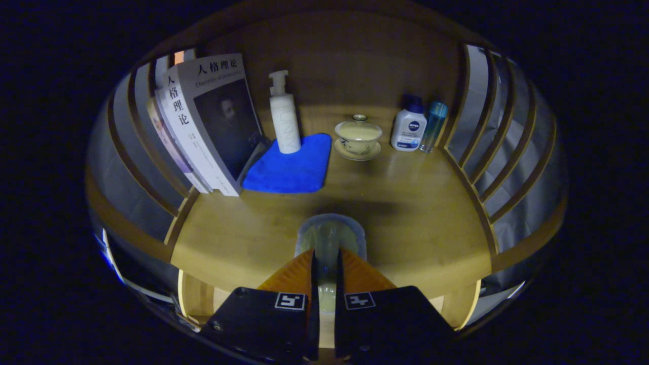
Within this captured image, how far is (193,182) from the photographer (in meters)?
0.225

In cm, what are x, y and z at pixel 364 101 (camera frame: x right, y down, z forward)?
(6.8, -18.5, 27.1)

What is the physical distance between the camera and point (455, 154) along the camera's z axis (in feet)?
0.896

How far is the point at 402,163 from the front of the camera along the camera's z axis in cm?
28.7

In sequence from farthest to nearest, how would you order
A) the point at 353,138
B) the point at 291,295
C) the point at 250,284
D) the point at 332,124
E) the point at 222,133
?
the point at 332,124
the point at 353,138
the point at 222,133
the point at 250,284
the point at 291,295

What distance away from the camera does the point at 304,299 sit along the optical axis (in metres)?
0.057

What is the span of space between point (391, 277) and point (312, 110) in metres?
0.342

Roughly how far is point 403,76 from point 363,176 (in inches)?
9.41

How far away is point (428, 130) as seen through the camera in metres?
0.274

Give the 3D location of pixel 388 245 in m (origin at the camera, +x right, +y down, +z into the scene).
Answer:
(0.072, 0.084, 0.177)

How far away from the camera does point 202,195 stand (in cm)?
24.4

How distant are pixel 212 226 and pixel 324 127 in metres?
0.304

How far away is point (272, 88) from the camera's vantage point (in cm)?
23.2

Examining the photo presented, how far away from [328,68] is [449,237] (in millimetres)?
370

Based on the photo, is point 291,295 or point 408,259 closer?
point 291,295

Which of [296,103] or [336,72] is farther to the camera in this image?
[296,103]

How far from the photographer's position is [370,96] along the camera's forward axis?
0.260 meters

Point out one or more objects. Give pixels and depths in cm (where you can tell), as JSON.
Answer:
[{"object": "lidded tea bowl", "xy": [358, 136], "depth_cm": 25.3}, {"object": "clear glass", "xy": [330, 238]}, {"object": "slim blue bottle", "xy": [434, 125], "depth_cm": 25.8}, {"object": "wooden tabletop", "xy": [416, 218], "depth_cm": 20.2}, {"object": "white pump bottle", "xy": [284, 119], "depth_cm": 26.0}, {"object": "blue cloth", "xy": [289, 170], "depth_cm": 26.0}]
